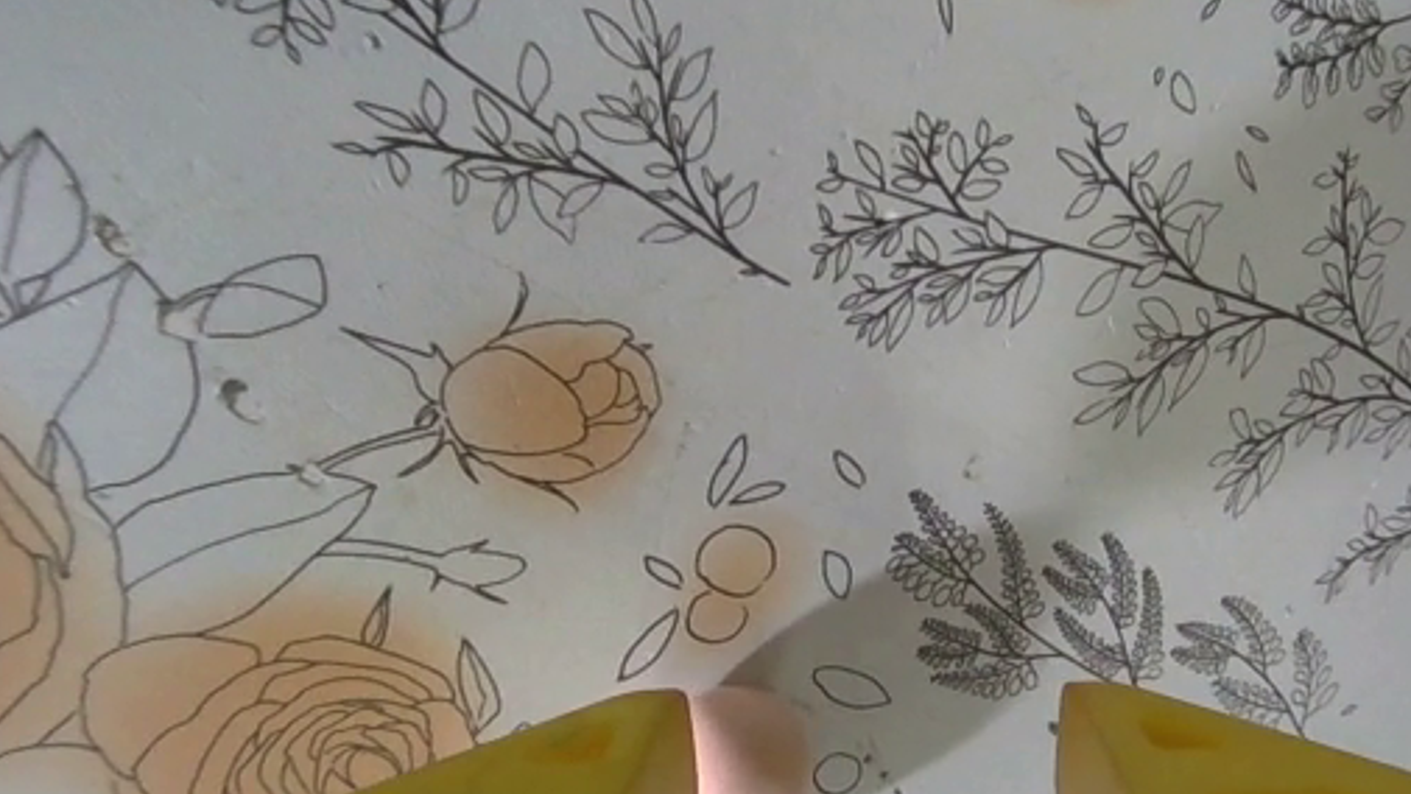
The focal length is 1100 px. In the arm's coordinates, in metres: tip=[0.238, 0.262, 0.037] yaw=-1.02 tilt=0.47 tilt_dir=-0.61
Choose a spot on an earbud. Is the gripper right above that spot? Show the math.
Earbud: pixel (741, 789)
Where the gripper would land: (772, 608)
Offset right in the picture ~ -0.008 m
Offset up in the picture ~ -0.013 m
Picture right, in the arm's axes = (cos(yaw), sin(yaw)) = (cos(-1.02), sin(-1.02)) = (0.523, -0.852)
Picture up, in the arm's axes = (-sin(yaw), cos(yaw)) = (0.852, 0.523)
Move = offset right * picture right + offset up * picture up = -0.008 * (0.523, -0.852) + (-0.013) * (0.852, 0.523) = (-0.015, 0.000) m
Target = tip + move = (0.238, 0.262) + (-0.015, 0.000) = (0.223, 0.262) m
Distance to move = sqrt((-0.015)**2 + 0.000**2) = 0.015 m
Lined up (within 0.02 m)? 0.015 < 0.02, so yes
